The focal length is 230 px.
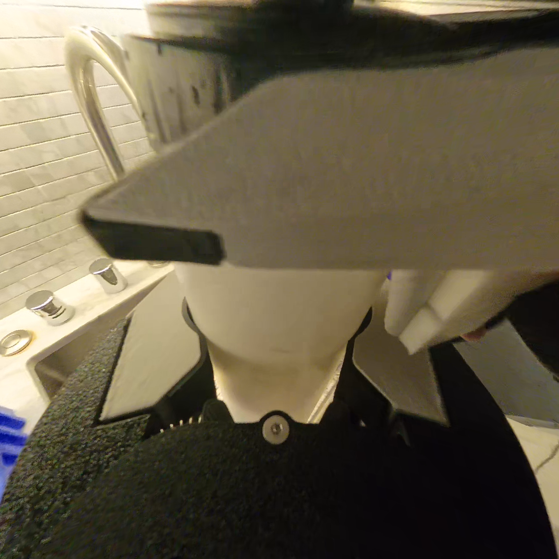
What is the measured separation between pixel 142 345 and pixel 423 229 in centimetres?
8.2

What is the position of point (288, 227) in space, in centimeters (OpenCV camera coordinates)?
(0.1, -0.8, 3.4)

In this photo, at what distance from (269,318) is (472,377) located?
6.1 cm

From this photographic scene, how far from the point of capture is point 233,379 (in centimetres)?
8.9

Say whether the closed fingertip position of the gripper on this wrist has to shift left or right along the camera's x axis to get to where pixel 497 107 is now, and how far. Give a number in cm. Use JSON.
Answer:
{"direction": "right", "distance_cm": 2.6}

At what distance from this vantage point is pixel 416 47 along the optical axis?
0.03 meters

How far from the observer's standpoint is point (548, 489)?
263 millimetres

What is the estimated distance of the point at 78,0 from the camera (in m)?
0.32

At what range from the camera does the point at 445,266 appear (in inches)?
1.34

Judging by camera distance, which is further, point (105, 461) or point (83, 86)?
point (83, 86)

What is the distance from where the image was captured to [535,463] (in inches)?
14.66

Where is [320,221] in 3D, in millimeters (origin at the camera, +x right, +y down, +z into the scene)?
(6, -8, 34)

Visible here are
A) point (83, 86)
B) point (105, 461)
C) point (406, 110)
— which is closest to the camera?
point (406, 110)

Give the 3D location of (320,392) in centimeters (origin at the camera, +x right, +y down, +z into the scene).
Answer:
(1.8, 4.9, 10.3)

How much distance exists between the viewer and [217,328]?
0.07m

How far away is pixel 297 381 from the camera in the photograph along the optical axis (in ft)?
0.28

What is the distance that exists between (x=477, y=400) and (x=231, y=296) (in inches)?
2.75

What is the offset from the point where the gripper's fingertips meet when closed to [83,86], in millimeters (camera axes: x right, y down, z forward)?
(-249, -231, 145)

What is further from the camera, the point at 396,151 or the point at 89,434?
the point at 89,434

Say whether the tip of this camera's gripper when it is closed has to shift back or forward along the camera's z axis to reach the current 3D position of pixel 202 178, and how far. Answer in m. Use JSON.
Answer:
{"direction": "back", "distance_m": 0.120}

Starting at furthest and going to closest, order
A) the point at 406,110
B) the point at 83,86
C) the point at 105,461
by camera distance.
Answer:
the point at 83,86
the point at 105,461
the point at 406,110

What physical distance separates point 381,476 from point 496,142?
0.187 feet

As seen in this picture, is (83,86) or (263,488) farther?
(83,86)

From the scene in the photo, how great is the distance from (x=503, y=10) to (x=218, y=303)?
0.67m

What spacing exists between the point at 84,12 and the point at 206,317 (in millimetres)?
528

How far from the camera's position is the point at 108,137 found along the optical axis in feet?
1.17

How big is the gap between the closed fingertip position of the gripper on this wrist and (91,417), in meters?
0.12
